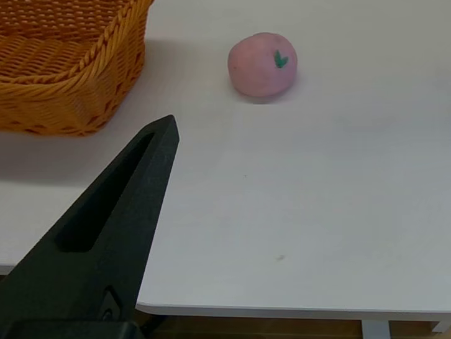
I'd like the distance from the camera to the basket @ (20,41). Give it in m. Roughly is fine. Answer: 0.41 metres
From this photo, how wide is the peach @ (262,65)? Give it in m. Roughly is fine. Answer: 0.06 metres
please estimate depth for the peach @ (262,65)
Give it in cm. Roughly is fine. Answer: 34 centimetres
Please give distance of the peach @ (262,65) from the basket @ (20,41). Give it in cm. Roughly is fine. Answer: 27 centimetres
